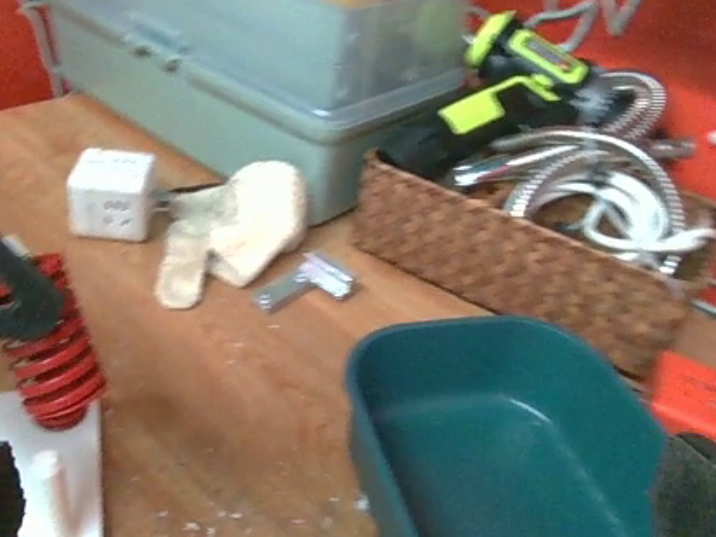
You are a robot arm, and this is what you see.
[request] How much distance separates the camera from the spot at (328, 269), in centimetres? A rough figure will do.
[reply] Approximately 52 cm
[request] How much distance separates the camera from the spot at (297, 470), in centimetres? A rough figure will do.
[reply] Approximately 39 cm
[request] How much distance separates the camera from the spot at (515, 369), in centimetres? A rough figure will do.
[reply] Approximately 44 cm
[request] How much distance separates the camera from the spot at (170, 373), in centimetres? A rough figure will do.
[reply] Approximately 43 cm
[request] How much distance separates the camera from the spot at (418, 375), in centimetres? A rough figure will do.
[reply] Approximately 43 cm
